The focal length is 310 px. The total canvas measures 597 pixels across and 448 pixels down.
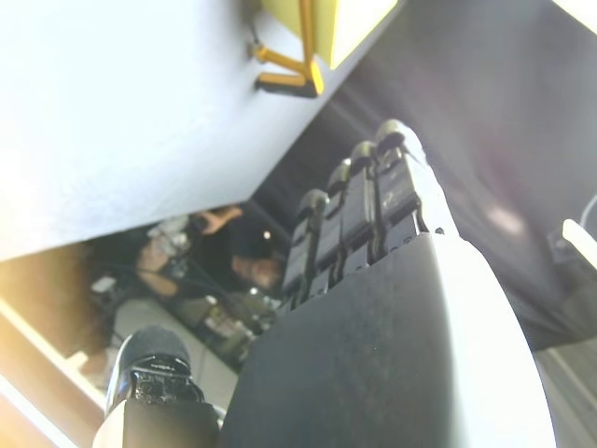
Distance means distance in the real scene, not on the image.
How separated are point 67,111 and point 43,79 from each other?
3.4 centimetres

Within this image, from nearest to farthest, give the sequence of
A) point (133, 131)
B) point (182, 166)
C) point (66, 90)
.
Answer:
point (66, 90)
point (133, 131)
point (182, 166)

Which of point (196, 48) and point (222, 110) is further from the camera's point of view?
point (222, 110)

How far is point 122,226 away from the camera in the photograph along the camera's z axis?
0.41 metres

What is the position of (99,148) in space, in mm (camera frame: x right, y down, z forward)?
(-200, -82, 278)

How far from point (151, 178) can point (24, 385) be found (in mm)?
332

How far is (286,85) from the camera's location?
0.39 metres

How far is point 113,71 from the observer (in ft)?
0.76

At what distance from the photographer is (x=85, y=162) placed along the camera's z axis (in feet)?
0.91

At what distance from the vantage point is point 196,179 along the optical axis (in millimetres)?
478

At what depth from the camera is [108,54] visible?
0.22 m

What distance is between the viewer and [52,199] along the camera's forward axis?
0.914 feet

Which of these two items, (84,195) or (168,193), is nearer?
(84,195)

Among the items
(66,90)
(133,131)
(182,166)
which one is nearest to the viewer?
(66,90)

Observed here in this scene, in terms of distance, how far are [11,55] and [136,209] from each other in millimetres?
255

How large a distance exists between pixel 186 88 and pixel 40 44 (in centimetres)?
13.8

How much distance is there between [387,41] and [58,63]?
0.64m

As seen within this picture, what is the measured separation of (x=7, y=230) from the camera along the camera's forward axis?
261 millimetres

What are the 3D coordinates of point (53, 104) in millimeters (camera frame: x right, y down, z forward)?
(-188, -95, 212)

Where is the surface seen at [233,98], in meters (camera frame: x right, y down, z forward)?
(-0.109, -0.177, 0.389)

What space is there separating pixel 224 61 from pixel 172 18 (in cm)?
8.9

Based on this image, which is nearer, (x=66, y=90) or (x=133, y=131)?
(x=66, y=90)

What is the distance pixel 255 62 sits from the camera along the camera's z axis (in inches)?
14.40
